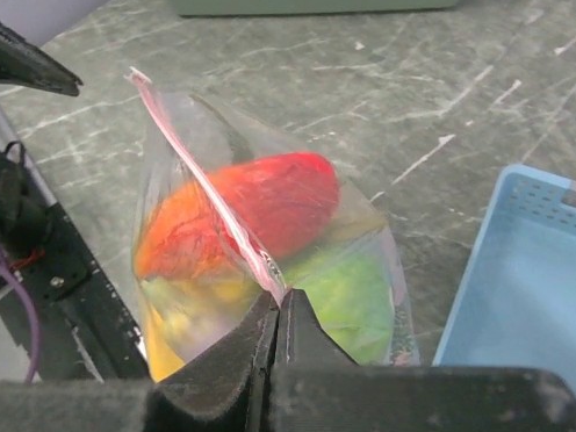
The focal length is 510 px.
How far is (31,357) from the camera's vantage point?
543mm

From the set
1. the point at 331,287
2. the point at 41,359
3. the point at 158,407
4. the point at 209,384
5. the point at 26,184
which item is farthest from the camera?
the point at 26,184

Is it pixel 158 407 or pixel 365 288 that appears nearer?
pixel 158 407

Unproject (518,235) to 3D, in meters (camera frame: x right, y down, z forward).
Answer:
(0.254, 0.021, 0.546)

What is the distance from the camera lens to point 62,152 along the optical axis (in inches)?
26.86

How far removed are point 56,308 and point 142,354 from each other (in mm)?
123

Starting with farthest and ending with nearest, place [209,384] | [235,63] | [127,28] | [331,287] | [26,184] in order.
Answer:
[127,28], [235,63], [26,184], [331,287], [209,384]

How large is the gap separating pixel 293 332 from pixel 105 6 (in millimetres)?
798

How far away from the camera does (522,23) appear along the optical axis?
653mm

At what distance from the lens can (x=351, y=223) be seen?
268 mm

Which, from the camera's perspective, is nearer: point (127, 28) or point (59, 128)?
point (59, 128)

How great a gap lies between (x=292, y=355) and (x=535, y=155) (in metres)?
0.580

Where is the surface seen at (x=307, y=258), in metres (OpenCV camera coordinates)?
(0.010, 0.022, 0.255)

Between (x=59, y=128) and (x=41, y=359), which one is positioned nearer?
(x=41, y=359)

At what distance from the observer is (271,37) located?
70.3 cm

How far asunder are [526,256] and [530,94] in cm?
21.0

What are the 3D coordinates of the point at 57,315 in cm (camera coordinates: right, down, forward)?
(-26.8, 11.6, 58.9)

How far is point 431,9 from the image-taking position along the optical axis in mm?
681

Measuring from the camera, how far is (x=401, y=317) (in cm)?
26.0

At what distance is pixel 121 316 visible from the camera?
0.580 meters

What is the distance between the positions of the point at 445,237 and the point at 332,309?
35.0cm

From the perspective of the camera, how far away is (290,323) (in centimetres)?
10.8

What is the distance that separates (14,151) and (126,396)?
0.746 m
